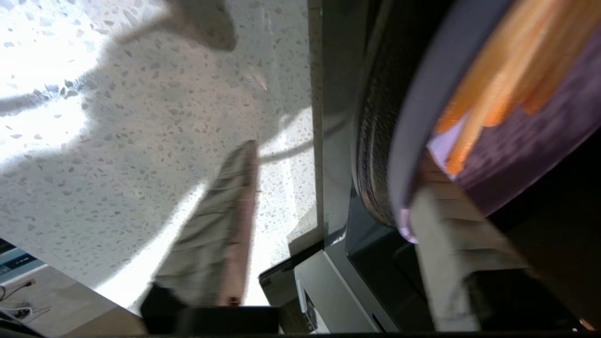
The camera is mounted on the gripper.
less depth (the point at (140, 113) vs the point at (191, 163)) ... The point at (140, 113)
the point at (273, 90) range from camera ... 17.0 centimeters
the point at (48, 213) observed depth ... 15.4 centimeters
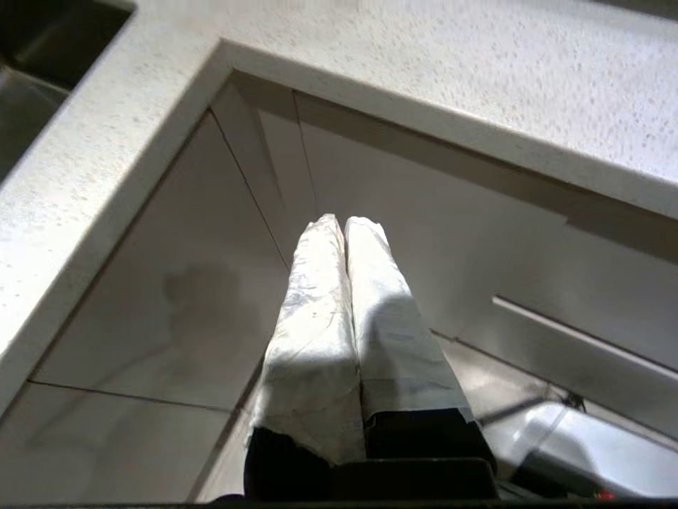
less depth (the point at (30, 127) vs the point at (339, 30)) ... The point at (339, 30)
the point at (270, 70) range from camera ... 43.0 centimeters
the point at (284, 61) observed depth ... 41.1 centimeters
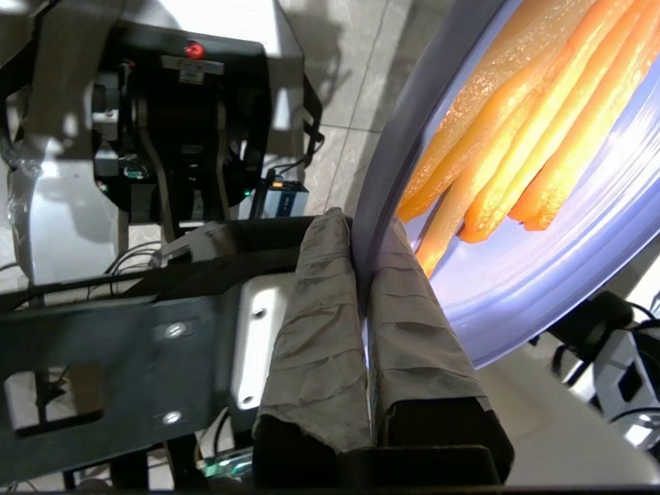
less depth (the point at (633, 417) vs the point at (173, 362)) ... The point at (173, 362)
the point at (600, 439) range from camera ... 28.3 centimeters
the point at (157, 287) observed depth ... 32.3 centimeters
